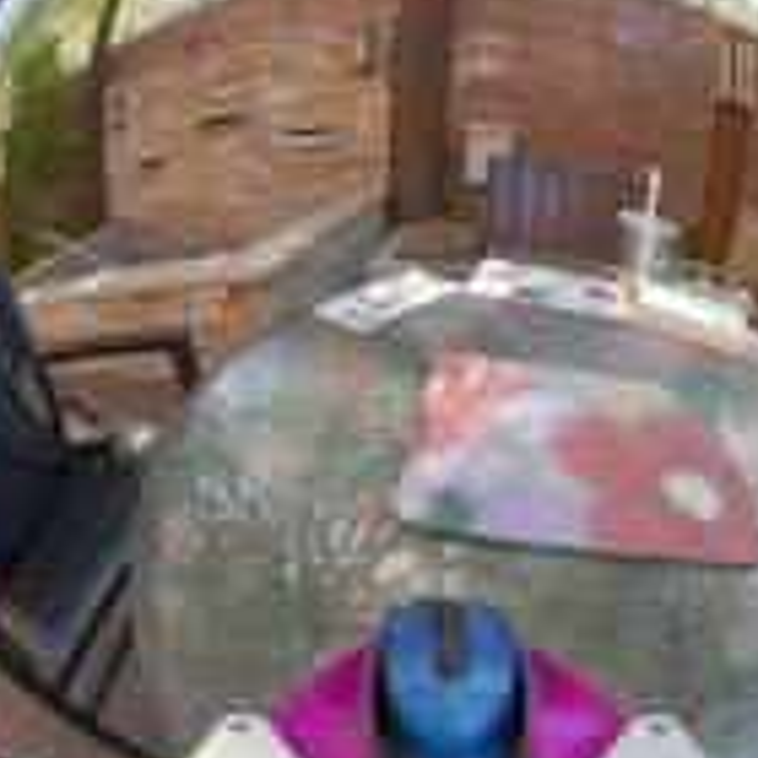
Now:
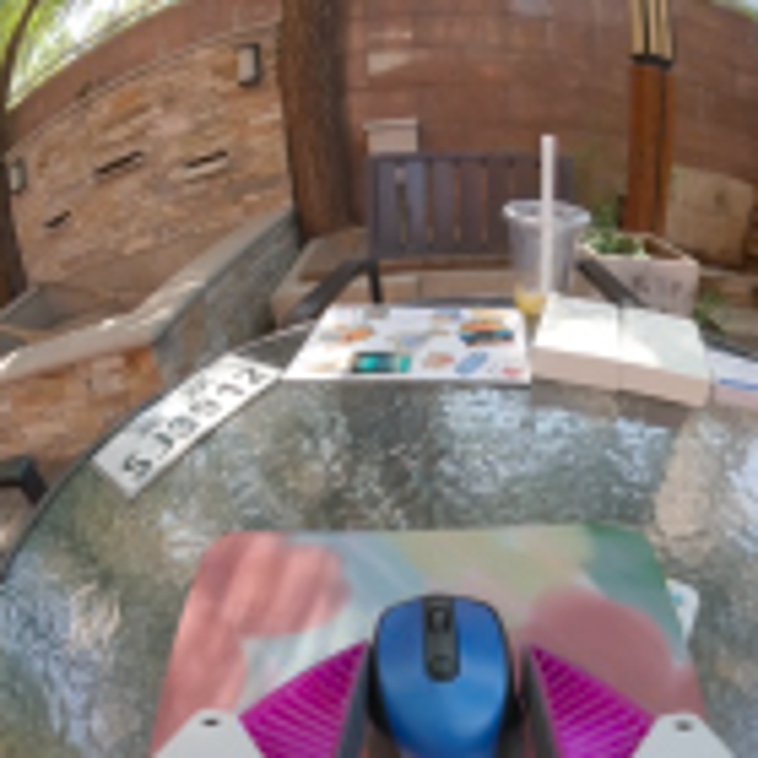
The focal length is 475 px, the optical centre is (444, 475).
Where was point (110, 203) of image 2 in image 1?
[209, 156]
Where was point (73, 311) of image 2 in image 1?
[154, 253]
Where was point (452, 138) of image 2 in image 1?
[544, 152]
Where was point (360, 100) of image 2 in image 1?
[461, 102]
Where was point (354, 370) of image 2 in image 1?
[515, 296]
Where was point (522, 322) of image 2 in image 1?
[624, 292]
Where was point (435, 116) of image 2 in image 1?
[531, 129]
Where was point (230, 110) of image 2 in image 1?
[339, 90]
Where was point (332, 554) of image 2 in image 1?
[526, 373]
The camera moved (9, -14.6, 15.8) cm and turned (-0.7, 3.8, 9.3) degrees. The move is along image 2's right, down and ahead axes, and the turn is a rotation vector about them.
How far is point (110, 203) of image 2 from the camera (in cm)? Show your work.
Match in image 1: (209, 156)
Lens distortion: too large to triangulate
Estimated depth ≈ 225.2 cm
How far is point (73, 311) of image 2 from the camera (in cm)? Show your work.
Match in image 1: (154, 253)
Lens distortion: too large to triangulate
Estimated depth ≈ 274.4 cm
